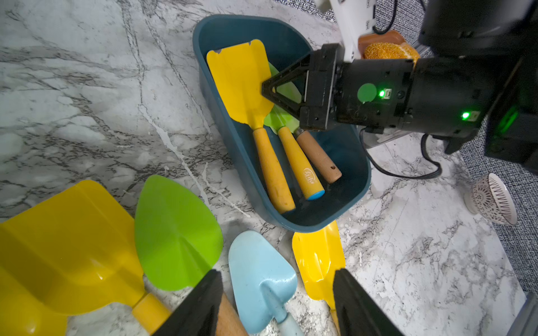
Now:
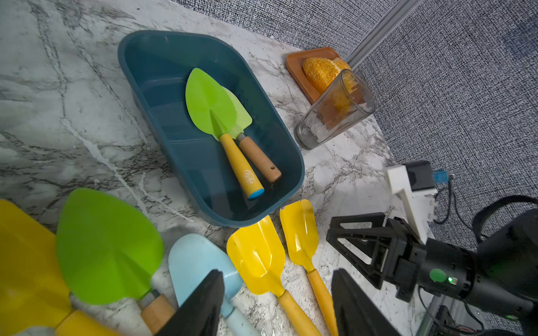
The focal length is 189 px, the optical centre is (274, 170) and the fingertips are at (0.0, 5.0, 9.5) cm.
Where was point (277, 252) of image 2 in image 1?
[336, 259]
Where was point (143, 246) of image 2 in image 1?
[205, 237]
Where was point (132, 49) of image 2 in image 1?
[205, 34]
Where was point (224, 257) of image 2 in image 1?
[279, 258]
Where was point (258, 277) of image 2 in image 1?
[314, 281]
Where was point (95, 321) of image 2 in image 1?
[163, 305]
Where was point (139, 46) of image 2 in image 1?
[211, 30]
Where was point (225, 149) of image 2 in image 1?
[283, 144]
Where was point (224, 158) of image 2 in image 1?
[283, 153]
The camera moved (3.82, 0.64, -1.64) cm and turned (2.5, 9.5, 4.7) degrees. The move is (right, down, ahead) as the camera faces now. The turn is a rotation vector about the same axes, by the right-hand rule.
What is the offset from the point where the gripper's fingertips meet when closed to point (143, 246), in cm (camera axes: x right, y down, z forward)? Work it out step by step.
In image 1: (205, 237)
Lens distortion: small
Corrected for the turn = (205, 237) rotated by (-2.5, -9.5, -4.7) degrees = (172, 259)
Disparity in x = 172 - 143 = 29 px
Pixels from centre = 172 - 274 = -102 px
Depth = (focal length × move right - pixels from centre × move ahead) / disparity = (189 × 3.82 - (-102) × (-1.64)) / 29 = (721.98 - 167.28) / 29 = 554.7 / 29 = 19.1 cm
Right of the camera ≈ -13.3 cm
Down from the camera ≈ 7.2 cm
Offset = (right, down, depth) - fingertips = (-13.3, 7.2, 19.1) - (0.0, 5.0, 9.5) = (-13.3, 2.2, 9.6) cm
Between the fingers? no
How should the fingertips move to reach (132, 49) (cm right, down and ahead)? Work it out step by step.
In image 1: (205, 34)
Lens distortion: small
Corrected for the turn = (205, 34) rotated by (-2.5, -9.5, -4.7) degrees = (158, 43)
Disparity in x = 158 - 132 = 26 px
Pixels from centre = 158 - 274 = -116 px
Depth = (focal length × move right - pixels from centre × move ahead) / disparity = (189 × 3.82 - (-116) × (-1.64)) / 26 = (721.98 - 190.24) / 26 = 531.74 / 26 = 20.5 cm
Right of the camera ≈ -15.5 cm
Down from the camera ≈ -12.4 cm
Offset = (right, down, depth) - fingertips = (-15.5, -12.4, 20.5) - (0.0, 5.0, 9.5) = (-15.5, -17.4, 11.0) cm
Between the fingers? no
